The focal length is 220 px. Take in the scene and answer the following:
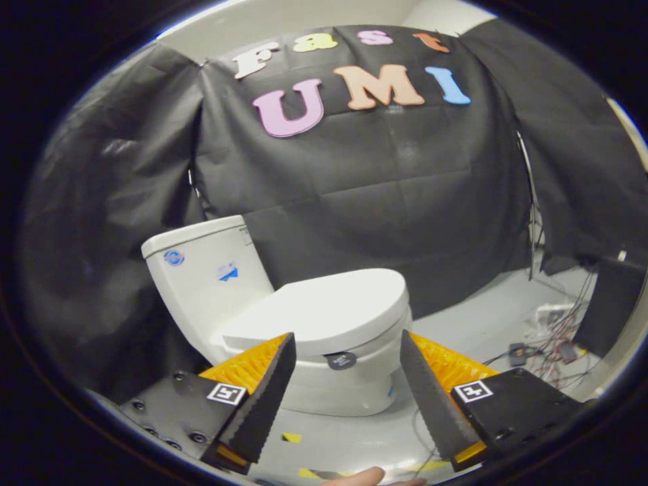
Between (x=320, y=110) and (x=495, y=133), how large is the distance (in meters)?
0.842

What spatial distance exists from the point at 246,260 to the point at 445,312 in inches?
35.80

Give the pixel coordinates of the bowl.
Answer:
[339, 389]

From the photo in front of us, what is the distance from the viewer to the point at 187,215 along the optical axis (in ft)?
2.553

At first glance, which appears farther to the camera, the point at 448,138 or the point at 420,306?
the point at 420,306

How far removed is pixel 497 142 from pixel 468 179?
333 millimetres

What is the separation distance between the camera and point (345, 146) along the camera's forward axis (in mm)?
801

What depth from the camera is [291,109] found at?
79.0cm

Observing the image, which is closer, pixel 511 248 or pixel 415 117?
pixel 415 117

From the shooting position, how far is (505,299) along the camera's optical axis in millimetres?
776

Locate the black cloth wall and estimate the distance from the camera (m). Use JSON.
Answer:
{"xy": [387, 195], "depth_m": 0.825}

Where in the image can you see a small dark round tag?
(341, 360)

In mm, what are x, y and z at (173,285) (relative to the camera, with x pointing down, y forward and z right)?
(112, 441, -374)

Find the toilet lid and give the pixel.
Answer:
[327,308]

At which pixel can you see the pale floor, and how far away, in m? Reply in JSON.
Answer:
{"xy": [482, 324], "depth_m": 0.678}

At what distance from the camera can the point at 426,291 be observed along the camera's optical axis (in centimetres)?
91.6

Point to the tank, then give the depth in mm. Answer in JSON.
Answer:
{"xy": [202, 271], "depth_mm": 531}

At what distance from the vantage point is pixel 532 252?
2.635ft

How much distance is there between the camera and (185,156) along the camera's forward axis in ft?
2.518

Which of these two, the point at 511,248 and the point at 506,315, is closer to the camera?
the point at 506,315

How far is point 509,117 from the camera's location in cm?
67.4

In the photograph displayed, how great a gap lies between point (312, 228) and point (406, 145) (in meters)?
0.549

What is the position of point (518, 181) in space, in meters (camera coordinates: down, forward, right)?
(-0.383, 0.762, 0.975)
